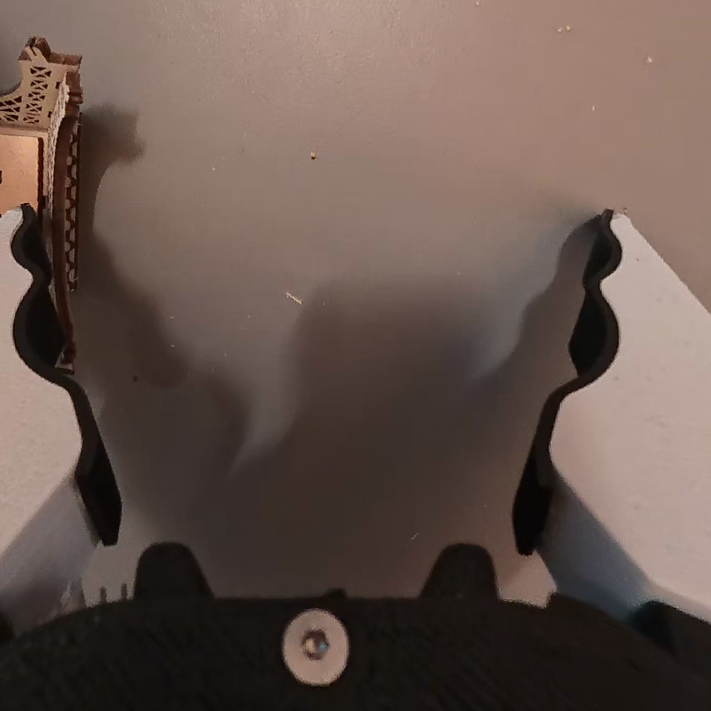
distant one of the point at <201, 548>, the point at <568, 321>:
The point at <201, 548>.
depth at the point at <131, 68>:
130 millimeters.
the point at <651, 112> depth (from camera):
136 millimeters.
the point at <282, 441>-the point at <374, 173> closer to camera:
The point at <374, 173>.
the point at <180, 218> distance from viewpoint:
144 millimeters.
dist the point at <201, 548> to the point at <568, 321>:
122 millimeters.
